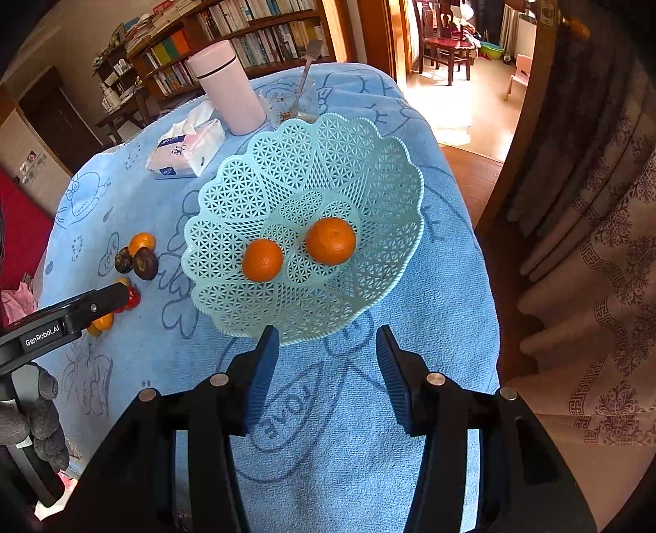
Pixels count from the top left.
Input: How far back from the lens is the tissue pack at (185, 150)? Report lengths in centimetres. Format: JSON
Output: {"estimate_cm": 28.9}
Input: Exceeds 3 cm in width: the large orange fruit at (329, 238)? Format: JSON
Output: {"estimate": true}
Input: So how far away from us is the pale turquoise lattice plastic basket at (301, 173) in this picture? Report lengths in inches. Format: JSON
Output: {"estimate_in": 10.0}
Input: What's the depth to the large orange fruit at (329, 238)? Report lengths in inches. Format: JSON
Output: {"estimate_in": 7.6}
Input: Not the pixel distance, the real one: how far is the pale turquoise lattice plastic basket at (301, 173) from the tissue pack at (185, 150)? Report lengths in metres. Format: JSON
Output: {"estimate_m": 0.188}
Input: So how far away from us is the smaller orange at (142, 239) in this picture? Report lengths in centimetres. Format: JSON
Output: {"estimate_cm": 26.6}
